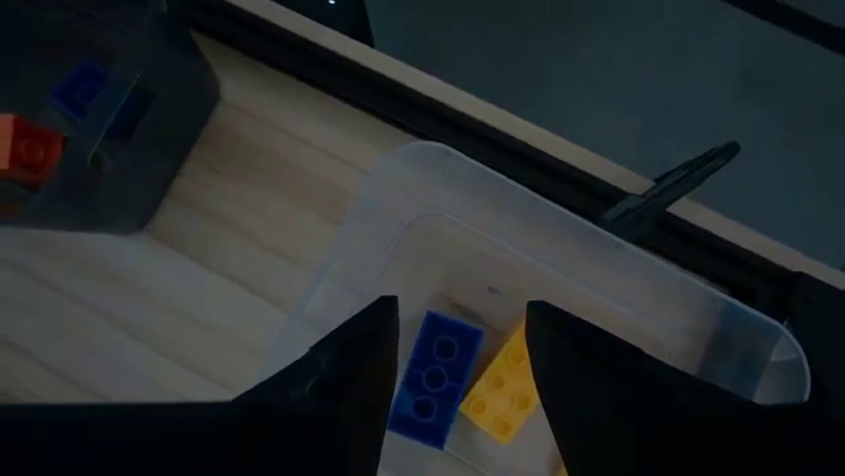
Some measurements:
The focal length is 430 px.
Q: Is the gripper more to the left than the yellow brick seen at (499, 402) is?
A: yes
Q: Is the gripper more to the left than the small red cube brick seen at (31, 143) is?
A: no
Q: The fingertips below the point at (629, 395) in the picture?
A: no
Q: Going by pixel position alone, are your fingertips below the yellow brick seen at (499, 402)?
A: no
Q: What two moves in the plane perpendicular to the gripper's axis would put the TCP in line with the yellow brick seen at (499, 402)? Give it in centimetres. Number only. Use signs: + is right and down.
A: 2.7, 10.1
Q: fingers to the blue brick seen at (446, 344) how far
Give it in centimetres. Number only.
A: 12.2
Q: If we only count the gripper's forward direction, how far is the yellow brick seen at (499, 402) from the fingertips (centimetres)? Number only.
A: 8.3
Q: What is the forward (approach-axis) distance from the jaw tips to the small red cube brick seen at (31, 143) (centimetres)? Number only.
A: 15.4
